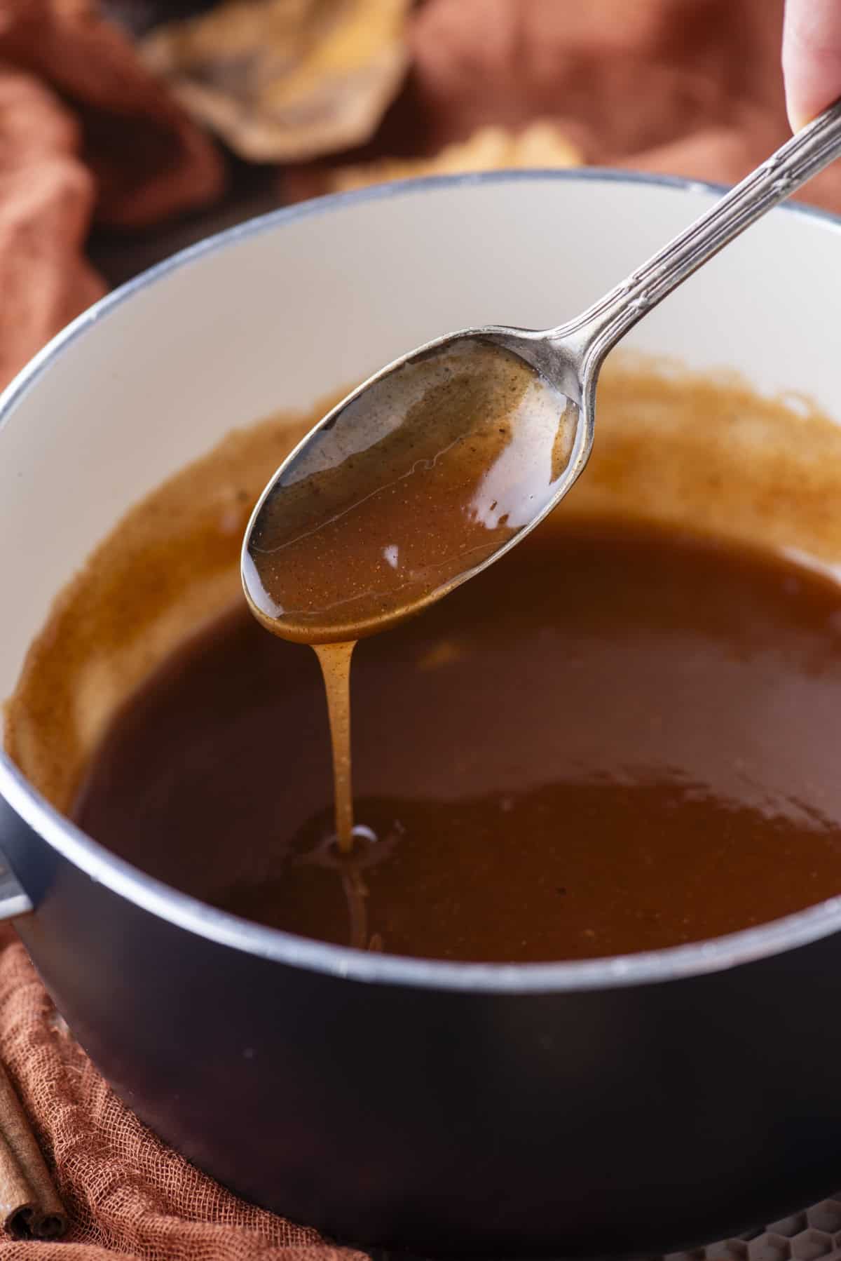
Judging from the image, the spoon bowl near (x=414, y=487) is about 2.4 in long.
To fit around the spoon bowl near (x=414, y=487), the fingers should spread 1.3 in.
